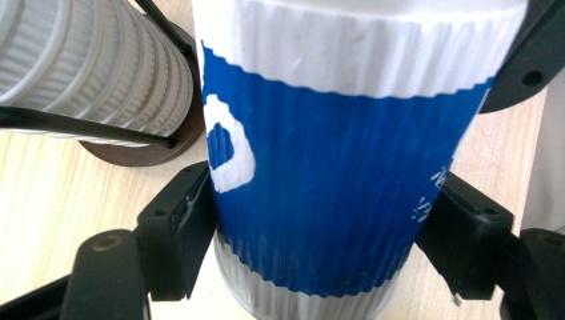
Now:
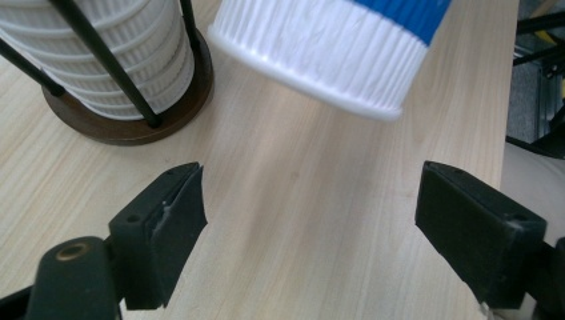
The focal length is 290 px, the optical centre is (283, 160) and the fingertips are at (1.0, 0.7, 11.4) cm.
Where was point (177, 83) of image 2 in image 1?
[179, 105]
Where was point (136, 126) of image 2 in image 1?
[155, 149]
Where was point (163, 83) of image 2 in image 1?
[166, 112]
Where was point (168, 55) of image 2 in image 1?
[162, 89]
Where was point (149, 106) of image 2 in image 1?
[161, 133]
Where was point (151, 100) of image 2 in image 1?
[160, 129]
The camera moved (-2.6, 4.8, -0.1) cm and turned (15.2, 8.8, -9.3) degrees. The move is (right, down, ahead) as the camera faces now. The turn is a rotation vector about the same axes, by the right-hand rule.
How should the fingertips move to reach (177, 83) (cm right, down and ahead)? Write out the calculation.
Same point in image 1: (179, 105)
Lens distortion: small
Corrected for the turn = (179, 105) rotated by (-15.2, -8.8, 9.3) degrees = (133, 161)
Shift in y = 161 - 83 = 78 px
Pixels from centre = 161 - 160 = 1 px
Depth = (focal length * move down - pixels from centre * move ahead) / shift = (290 * 4.8 - 1 * (-0.1)) / 78 = (1392 - (-0.1)) / 78 = 1392.1 / 78 = 17.8 cm
Right of the camera = (x - centre x) * depth / focal length = (177 - 283) * 17.8 / 290 = -6.5 cm
Down from the camera = (y - centre y) * depth / focal length = (83 - 160) * 17.8 / 290 = -4.7 cm
From the fingertips = (right, down, depth) - fingertips = (-6.5, -4.7, 17.8) - (1.0, 0.7, 11.4) = (-7.5, -5.4, 6.4) cm
Would closing now pinch that exact spot? no
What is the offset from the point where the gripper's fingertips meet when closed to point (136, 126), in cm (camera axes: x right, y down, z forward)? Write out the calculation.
Same point in image 1: (155, 149)
Lens distortion: small
Corrected for the turn = (155, 149) rotated by (-15.2, -8.8, 9.3) degrees = (92, 202)
Shift in y = 202 - 126 = 76 px
Pixels from centre = 202 - 160 = 42 px
Depth = (focal length * move down - pixels from centre * move ahead) / shift = (290 * 4.8 - 42 * (-0.1)) / 76 = (1392 - (-4.2)) / 76 = 1396.2 / 76 = 18.4 cm
Right of the camera = (x - centre x) * depth / focal length = (136 - 283) * 18.4 / 290 = -9.3 cm
Down from the camera = (y - centre y) * depth / focal length = (126 - 160) * 18.4 / 290 = -2.2 cm
From the fingertips = (right, down, depth) - fingertips = (-9.3, -2.2, 18.4) - (1.0, 0.7, 11.4) = (-10.3, -2.9, 7.0) cm
Would closing now pinch that exact spot? no
